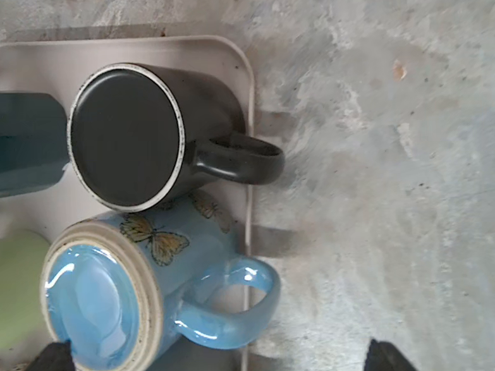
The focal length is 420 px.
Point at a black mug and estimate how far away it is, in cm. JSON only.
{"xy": [157, 128], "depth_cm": 23.6}
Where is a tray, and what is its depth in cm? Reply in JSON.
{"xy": [51, 67], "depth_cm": 38.2}
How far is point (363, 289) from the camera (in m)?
0.291
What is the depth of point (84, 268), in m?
0.232
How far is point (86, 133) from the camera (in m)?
0.254
